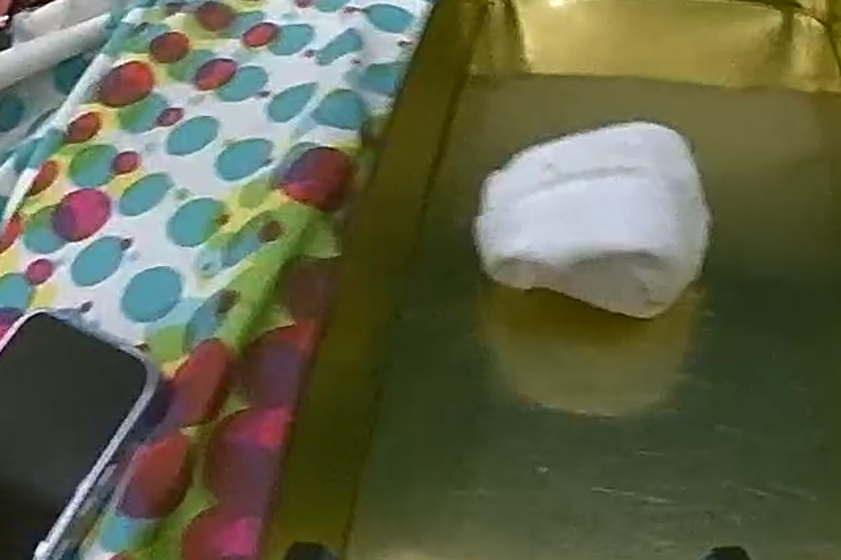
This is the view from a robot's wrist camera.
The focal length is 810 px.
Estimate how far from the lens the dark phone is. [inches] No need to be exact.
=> ~8 inches
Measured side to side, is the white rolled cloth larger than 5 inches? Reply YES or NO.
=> NO
